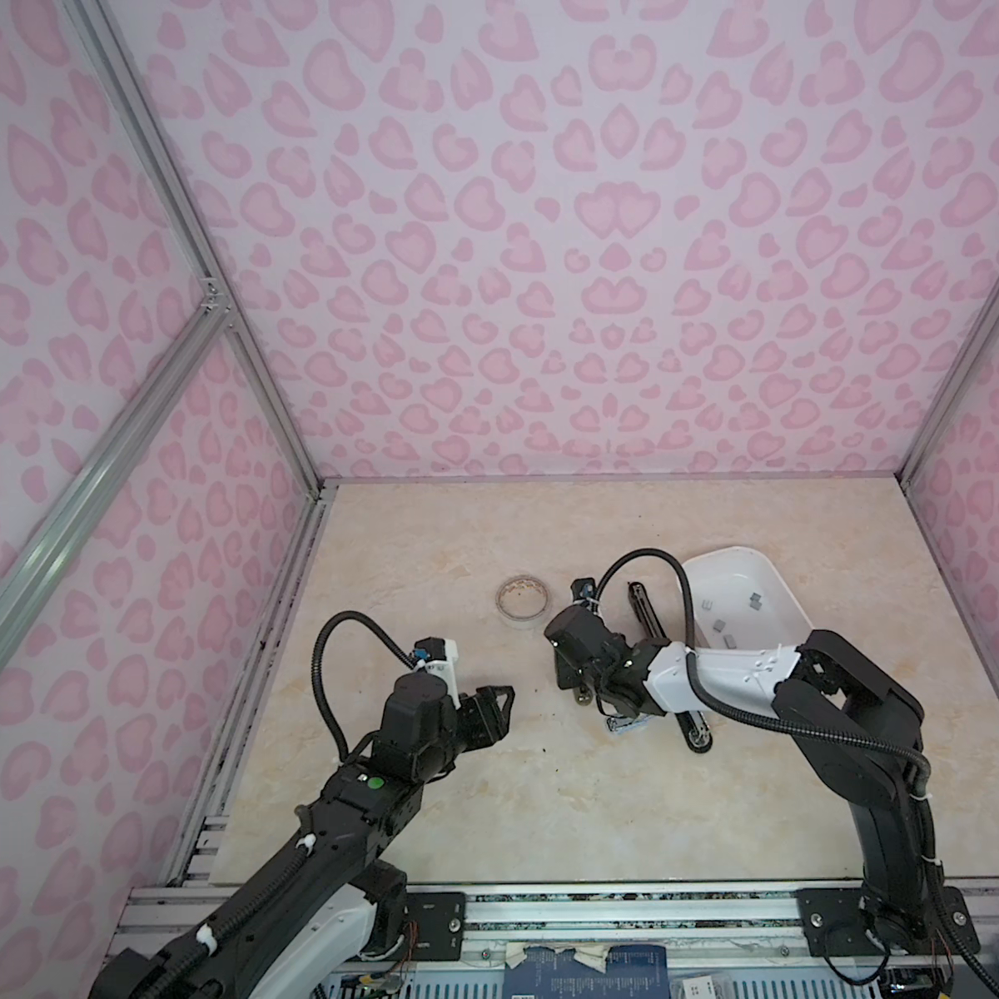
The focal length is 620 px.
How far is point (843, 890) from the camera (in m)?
0.769
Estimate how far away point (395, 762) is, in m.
0.648
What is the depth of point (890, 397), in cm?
113.0
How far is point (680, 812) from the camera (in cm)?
83.7
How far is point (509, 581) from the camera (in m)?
1.058
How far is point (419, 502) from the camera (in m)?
1.222
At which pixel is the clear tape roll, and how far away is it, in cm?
(521, 597), 105.6 cm
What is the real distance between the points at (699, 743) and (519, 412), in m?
0.650
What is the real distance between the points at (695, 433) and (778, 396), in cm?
16.2
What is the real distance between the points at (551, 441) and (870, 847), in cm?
83.7
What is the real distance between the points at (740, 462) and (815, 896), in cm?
76.1
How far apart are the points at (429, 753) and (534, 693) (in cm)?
27.8
